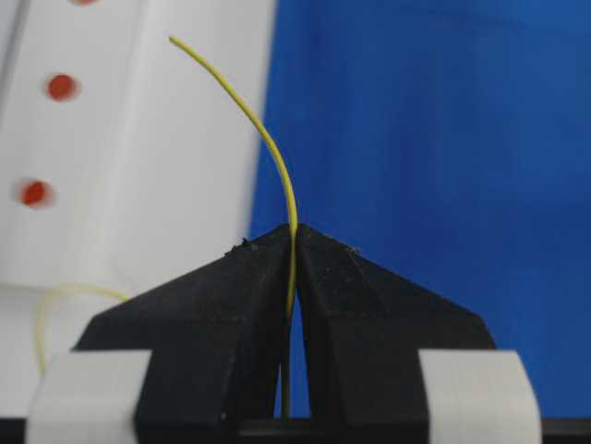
Which one is closer to the lens, point [232, 371] or point [235, 271], in this image?
=> Point [232, 371]
Which one is closer to the lens, point [458, 375] or point [451, 179], in this image?
=> Point [458, 375]
Which one is closer to the lens, point [476, 376] or point [281, 96], in this image?
=> Point [476, 376]
Estimate the real-world distance between point [232, 371] and point [235, 271]. Report lengths in cm.
=> 3.5 centimetres
Could you check if point [257, 55] is closer to the camera than 26 centimetres? Write 1 for yes and 0 for no.
=> 0
Find the distance between point [458, 375] and point [281, 96]. Report lengths in cm.
=> 31.9 centimetres
